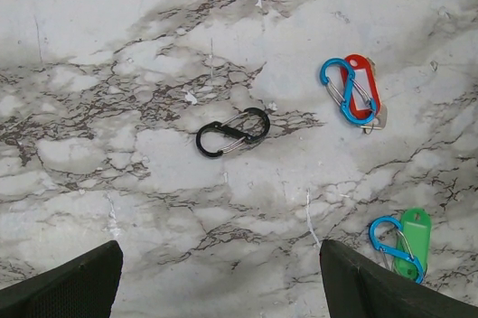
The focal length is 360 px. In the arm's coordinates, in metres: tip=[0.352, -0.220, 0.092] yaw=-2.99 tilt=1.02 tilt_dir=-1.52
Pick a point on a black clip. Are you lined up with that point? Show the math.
Black clip: pixel (244, 138)
Where the gripper would land if lowered vertically: (207, 250)
Offset right in the image ~ 0.023 m
Offset up in the image ~ 0.071 m
Image right, in the arm's axes = (cos(yaw), sin(yaw)) = (cos(-2.99), sin(-2.99)) = (-0.989, -0.151)
Image up, in the arm's axes = (-sin(yaw), cos(yaw)) = (0.151, -0.989)
Move = offset right * image right + offset up * image up = 0.023 * (-0.989, -0.151) + 0.071 * (0.151, -0.989) = (-0.012, -0.074) m
Target = tip + move = (0.352, -0.220) + (-0.012, -0.074) = (0.340, -0.294) m
Distance to move = sqrt((-0.012)**2 + (-0.074)**2) = 0.075 m
Lined up (within 0.02 m)? 0.075 >= 0.02, so no
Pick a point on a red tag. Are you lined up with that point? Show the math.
Red tag: pixel (360, 63)
Where the gripper would land if lowered vertically: (207, 250)
Offset right in the image ~ 0.108 m
Offset up in the image ~ 0.131 m
Image right, in the arm's axes = (cos(yaw), sin(yaw)) = (cos(-2.99), sin(-2.99)) = (-0.989, -0.151)
Image up, in the arm's axes = (-sin(yaw), cos(yaw)) = (0.151, -0.989)
Move = offset right * image right + offset up * image up = 0.108 * (-0.989, -0.151) + 0.131 * (0.151, -0.989) = (-0.087, -0.146) m
Target = tip + move = (0.352, -0.220) + (-0.087, -0.146) = (0.265, -0.366) m
Distance to move = sqrt((-0.087)**2 + (-0.146)**2) = 0.170 m
Lined up (within 0.02 m)? 0.170 >= 0.02, so no
